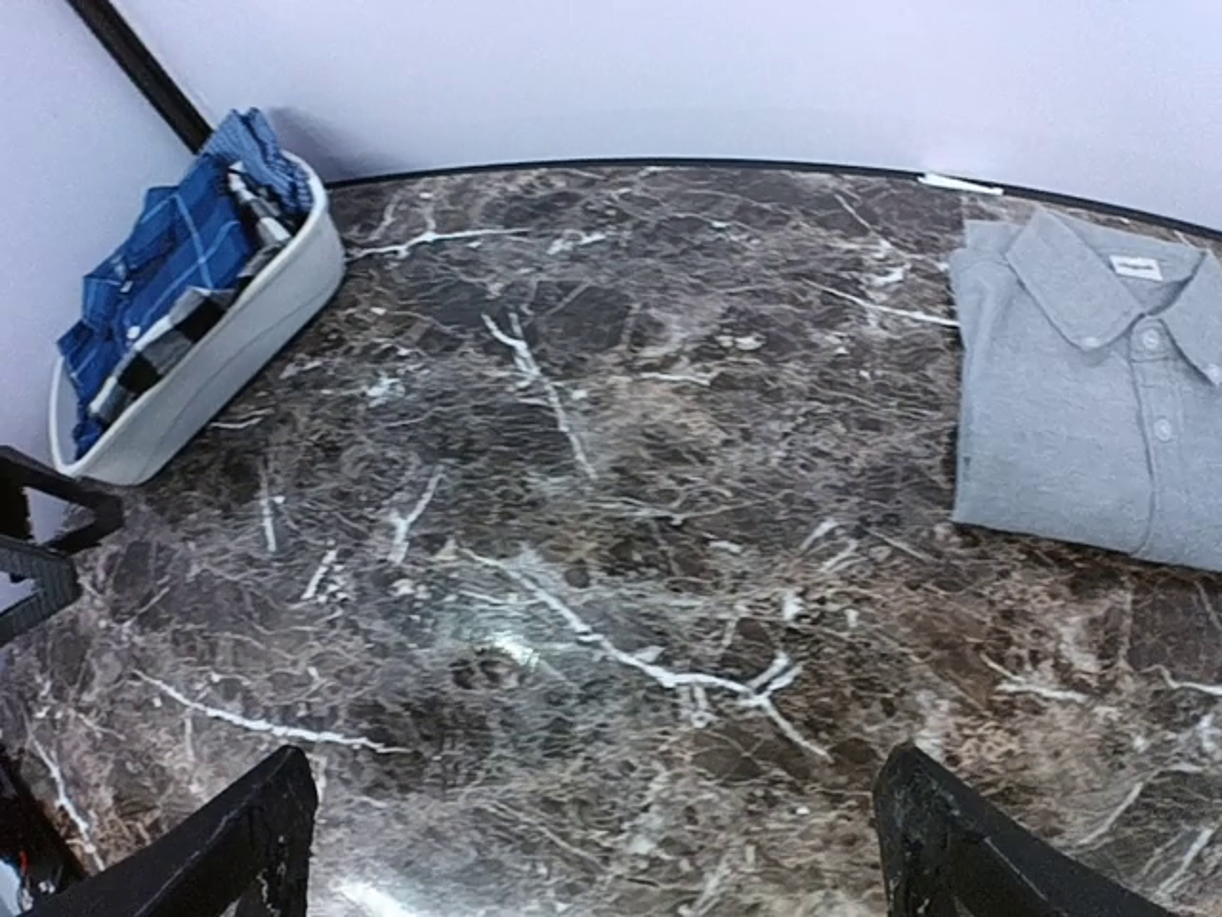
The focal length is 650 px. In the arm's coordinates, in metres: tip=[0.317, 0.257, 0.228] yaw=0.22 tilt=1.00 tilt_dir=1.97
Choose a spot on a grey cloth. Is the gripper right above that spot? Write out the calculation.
Grey cloth: at (1089, 323)
Spot straight below the gripper: (727, 798)
Gap right in the picture: about 0.235 m
Gap up in the picture: about 0.206 m
Picture right, in the arm's axes = (cos(yaw), sin(yaw)) = (cos(0.22), sin(0.22)) = (0.976, 0.218)
Picture up, in the arm's axes = (-sin(yaw), cos(yaw)) = (-0.218, 0.976)
Move = gap right * picture right + gap up * picture up = 0.235 * (0.976, 0.218) + 0.206 * (-0.218, 0.976) = (0.184, 0.252) m
Goal = tip + move = (0.317, 0.257) + (0.184, 0.252) = (0.501, 0.509) m
Length of the move = sqrt(0.184^2 + 0.252^2) = 0.312 m
Lined up (within 0.02 m)? 0.312 >= 0.02, so no
